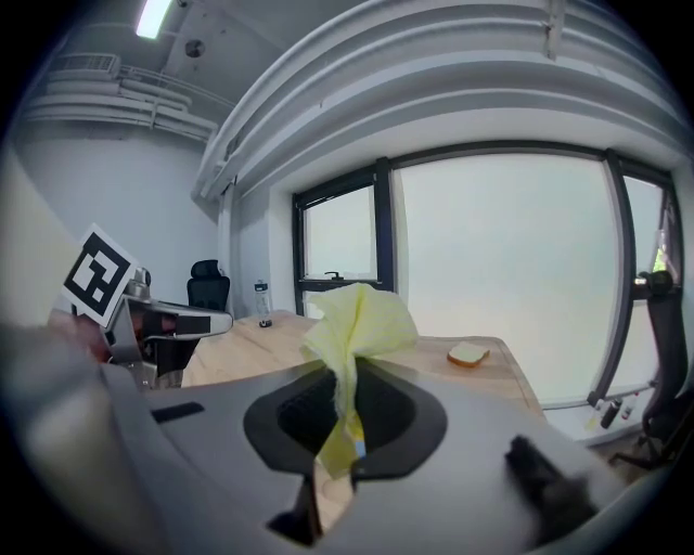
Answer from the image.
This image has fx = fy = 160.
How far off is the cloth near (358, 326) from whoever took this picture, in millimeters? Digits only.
103
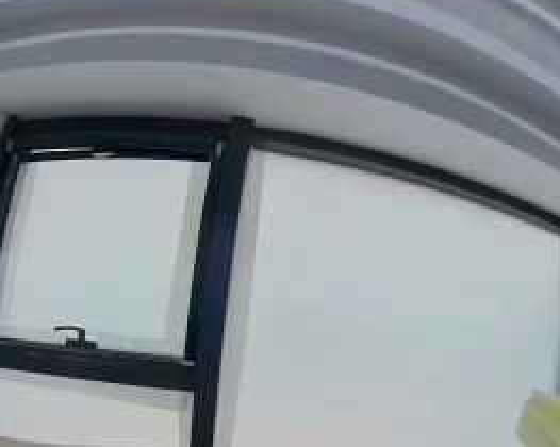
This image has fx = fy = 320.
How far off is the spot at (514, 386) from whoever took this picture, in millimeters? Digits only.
1096
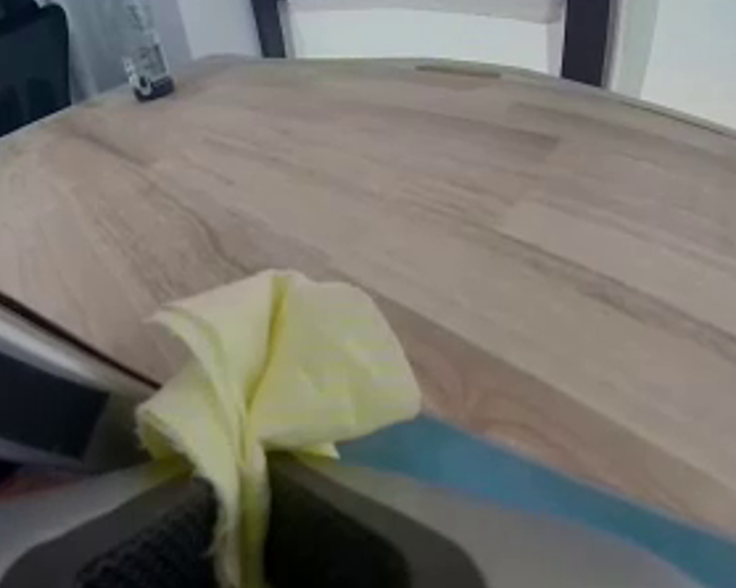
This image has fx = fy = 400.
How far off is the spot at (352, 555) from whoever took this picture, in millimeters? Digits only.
74
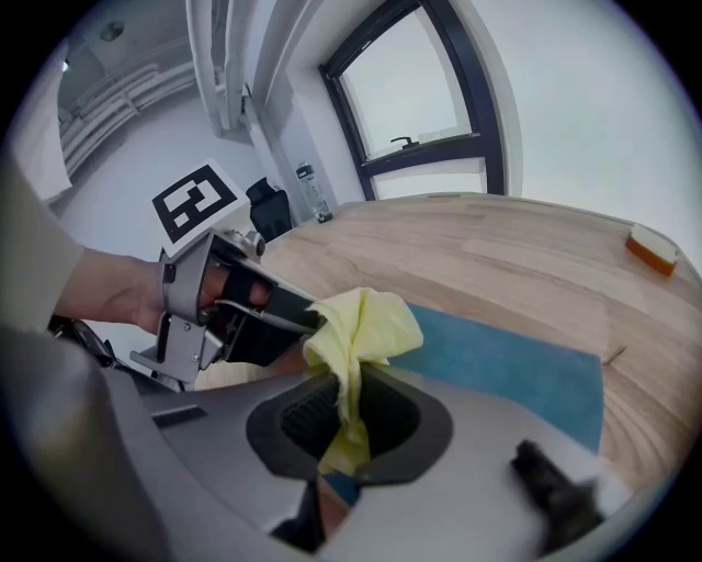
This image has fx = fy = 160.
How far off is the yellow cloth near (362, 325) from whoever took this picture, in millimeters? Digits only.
106
